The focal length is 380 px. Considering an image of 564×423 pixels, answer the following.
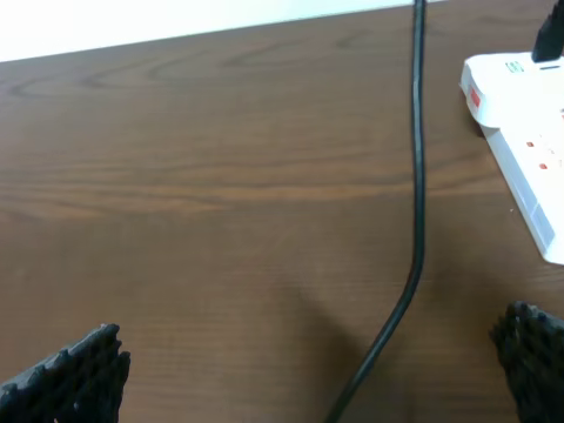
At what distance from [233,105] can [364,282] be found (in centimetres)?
24.6

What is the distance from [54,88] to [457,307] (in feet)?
1.753

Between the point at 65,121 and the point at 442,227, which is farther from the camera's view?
the point at 65,121

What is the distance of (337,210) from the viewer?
0.891 ft

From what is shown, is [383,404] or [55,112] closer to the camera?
[383,404]

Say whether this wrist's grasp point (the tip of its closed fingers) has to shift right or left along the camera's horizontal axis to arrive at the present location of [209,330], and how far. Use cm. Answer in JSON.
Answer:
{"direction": "left", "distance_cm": 4.5}

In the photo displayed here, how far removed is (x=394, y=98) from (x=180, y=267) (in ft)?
0.799

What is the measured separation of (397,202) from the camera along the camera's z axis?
0.875 feet

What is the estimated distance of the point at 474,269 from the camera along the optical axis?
0.221 meters

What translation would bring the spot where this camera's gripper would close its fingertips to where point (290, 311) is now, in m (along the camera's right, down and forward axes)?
(0.002, 0.025, 0.130)

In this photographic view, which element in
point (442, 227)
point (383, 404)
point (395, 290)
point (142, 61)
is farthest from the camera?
point (142, 61)

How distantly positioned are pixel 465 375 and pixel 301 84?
0.313 m

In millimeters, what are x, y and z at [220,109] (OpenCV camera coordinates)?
(-63, -104, 394)

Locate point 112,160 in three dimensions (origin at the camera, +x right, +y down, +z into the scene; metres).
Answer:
(-0.161, -0.049, 0.366)

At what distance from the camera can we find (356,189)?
28.3 centimetres

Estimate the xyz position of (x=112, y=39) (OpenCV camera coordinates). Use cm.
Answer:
(-25.4, -25.8, 57.4)

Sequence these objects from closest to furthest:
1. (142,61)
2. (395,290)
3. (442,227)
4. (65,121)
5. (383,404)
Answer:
(383,404)
(395,290)
(442,227)
(65,121)
(142,61)

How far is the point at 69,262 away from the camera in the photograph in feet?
0.935

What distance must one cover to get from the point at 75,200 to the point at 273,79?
0.231 m

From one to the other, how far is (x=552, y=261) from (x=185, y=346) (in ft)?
0.714

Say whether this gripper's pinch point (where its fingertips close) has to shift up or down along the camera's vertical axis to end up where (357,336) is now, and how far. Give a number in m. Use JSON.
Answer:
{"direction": "down", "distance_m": 0.034}

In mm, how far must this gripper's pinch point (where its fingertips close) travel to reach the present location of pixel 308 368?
118

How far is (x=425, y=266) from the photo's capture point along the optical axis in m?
0.229

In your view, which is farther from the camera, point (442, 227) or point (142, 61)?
point (142, 61)

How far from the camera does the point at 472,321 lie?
20.1cm

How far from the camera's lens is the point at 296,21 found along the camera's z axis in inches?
20.22

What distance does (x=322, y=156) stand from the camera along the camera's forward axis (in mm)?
315
